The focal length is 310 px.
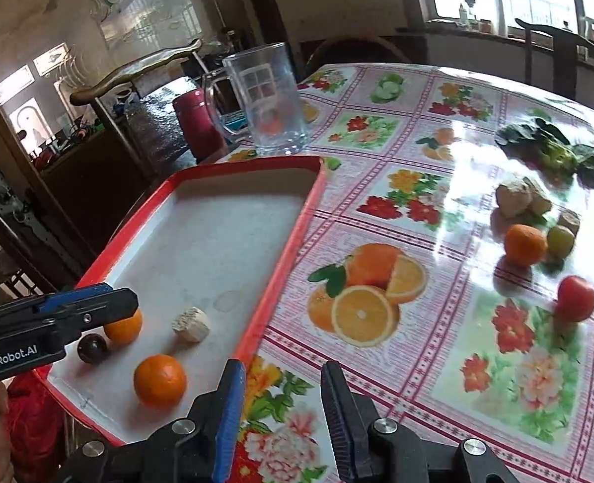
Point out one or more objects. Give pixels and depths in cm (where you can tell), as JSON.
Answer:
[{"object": "green fruit", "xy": [561, 240]}, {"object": "red tomato", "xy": [576, 297]}, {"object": "dark round fruit", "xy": [93, 347], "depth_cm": 19.6}, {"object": "tray", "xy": [296, 225], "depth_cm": 23.0}, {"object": "beige chunk", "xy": [190, 323], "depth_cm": 19.4}]

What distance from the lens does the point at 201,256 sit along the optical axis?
0.277 m

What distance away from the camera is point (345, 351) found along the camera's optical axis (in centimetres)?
17.6

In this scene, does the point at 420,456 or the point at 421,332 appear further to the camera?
the point at 421,332

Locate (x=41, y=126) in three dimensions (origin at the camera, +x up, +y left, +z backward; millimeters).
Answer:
(2031, 3887, -3295)

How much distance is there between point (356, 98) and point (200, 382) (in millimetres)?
463

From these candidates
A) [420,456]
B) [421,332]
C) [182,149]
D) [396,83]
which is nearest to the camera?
[420,456]

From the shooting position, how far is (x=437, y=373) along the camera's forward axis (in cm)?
15.1

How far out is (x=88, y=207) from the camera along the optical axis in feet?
3.377

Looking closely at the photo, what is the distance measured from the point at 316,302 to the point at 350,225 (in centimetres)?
8.5

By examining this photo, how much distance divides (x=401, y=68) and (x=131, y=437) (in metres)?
0.613

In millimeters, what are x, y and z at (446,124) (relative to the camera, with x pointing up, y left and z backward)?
(168, -205, -366)

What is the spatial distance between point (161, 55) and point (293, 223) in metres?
0.779

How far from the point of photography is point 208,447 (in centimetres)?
6.5

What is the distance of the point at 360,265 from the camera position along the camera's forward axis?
227mm

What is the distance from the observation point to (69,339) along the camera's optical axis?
12.1 cm

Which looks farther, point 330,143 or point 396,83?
point 396,83

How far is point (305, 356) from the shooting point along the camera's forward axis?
0.590ft
